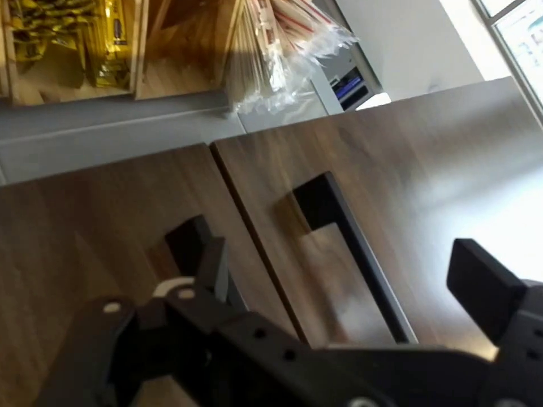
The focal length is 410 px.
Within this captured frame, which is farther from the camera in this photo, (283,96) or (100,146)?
(283,96)

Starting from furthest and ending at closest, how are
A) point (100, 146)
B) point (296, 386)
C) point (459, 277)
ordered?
point (100, 146) > point (459, 277) > point (296, 386)

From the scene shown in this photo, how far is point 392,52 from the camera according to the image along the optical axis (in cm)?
240.0

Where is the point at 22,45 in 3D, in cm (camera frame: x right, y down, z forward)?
(-31.1, -19.8, 51.1)

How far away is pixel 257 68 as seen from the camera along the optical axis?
663 mm

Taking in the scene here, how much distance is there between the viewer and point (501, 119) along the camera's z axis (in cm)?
55.6

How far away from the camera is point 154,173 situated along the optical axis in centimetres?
24.0

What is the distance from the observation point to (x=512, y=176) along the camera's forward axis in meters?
0.51

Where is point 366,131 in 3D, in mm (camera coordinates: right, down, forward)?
(85, -64, 376)

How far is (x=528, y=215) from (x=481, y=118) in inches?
5.06

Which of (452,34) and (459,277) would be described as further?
(452,34)

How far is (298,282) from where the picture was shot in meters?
0.27

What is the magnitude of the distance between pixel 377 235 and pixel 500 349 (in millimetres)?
246

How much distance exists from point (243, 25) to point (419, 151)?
0.37 meters

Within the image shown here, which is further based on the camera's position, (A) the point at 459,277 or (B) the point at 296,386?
(A) the point at 459,277

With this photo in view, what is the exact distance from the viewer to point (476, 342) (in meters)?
0.35

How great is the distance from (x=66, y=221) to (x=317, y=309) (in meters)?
0.16

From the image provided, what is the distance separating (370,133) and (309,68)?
1.239 feet

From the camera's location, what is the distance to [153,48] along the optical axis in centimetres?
69.8

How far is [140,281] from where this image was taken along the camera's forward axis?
213 mm

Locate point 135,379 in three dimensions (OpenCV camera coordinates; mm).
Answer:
(-36, 47, 110)

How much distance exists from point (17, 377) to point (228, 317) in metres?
0.13

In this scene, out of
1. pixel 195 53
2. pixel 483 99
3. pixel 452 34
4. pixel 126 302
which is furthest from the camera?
pixel 452 34
